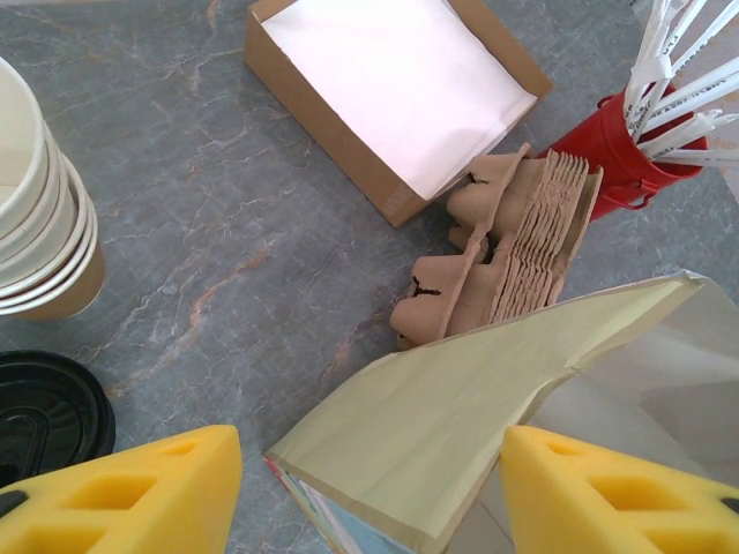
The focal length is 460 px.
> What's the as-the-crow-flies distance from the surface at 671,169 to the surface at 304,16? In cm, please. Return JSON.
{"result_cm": 34.3}
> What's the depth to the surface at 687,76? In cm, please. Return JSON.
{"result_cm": 62.7}
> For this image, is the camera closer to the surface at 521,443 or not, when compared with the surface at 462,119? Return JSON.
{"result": true}
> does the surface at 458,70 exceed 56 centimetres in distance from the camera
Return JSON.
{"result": false}
